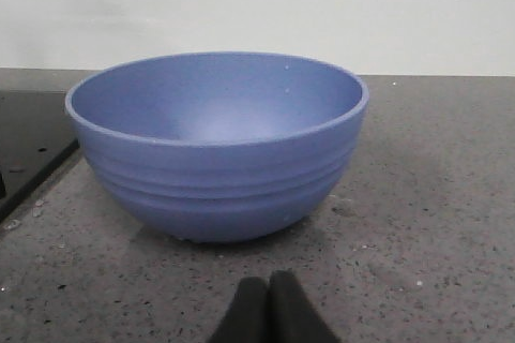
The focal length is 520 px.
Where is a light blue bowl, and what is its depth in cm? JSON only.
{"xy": [220, 147], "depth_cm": 19.8}
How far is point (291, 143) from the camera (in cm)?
20.4
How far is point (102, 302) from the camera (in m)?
0.229
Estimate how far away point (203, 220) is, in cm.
22.3
